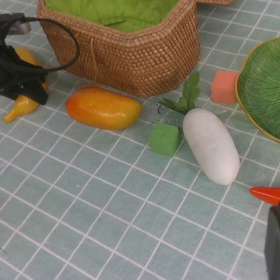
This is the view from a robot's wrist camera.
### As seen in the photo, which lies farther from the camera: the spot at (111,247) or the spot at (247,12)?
spot at (247,12)

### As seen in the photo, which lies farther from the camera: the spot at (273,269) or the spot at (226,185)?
spot at (226,185)

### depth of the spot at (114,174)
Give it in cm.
53.2

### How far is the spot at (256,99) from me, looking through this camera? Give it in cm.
54.9

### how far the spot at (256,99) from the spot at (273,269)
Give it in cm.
50.1

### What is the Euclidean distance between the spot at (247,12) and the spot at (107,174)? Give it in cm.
43.5

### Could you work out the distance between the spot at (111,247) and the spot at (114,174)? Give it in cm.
11.2

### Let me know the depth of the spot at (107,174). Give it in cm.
53.5

